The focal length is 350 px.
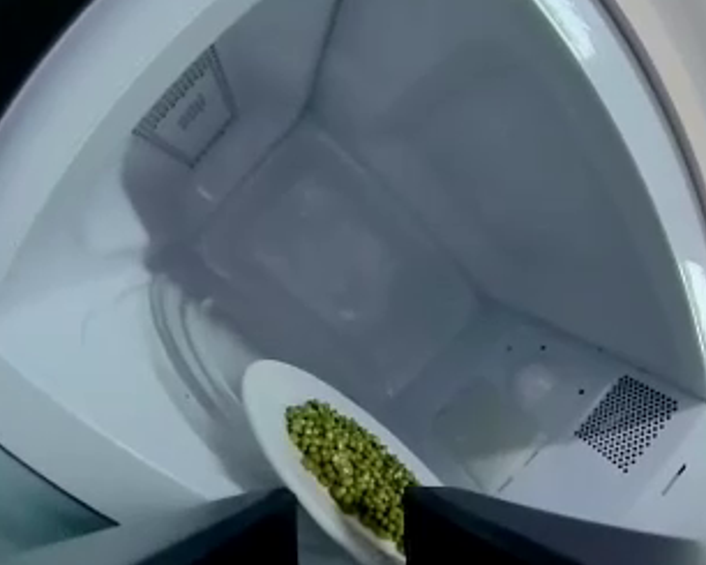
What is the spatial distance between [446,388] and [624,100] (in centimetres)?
29.7

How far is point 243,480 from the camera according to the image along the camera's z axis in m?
0.11

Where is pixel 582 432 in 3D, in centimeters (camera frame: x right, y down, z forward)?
(15.7, 9.9, 19.9)

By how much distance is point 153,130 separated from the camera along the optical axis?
0.16 m

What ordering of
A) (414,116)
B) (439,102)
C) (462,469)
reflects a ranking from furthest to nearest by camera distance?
(462,469)
(414,116)
(439,102)

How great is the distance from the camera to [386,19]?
131 millimetres

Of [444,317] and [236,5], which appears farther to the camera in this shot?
[444,317]

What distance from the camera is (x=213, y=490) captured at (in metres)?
0.10

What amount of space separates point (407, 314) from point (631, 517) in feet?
0.92

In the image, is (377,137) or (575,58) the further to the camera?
(377,137)

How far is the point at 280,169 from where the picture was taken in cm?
33.0

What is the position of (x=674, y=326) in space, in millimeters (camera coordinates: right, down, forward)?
(160, 18, 136)

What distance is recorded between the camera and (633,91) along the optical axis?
0.307 ft

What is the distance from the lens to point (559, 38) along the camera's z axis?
0.09m

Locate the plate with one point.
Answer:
[273,423]

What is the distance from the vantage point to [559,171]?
13.7 centimetres

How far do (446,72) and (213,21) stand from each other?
0.10 metres

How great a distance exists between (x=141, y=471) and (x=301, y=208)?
0.29 m
